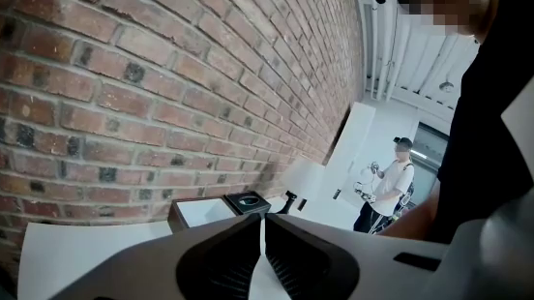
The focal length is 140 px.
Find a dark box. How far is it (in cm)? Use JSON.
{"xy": [248, 201], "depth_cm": 60.3}
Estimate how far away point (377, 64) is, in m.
1.58
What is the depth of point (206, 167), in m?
0.46
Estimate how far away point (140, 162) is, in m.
0.30
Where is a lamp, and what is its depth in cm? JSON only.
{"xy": [302, 178], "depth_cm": 64.7}
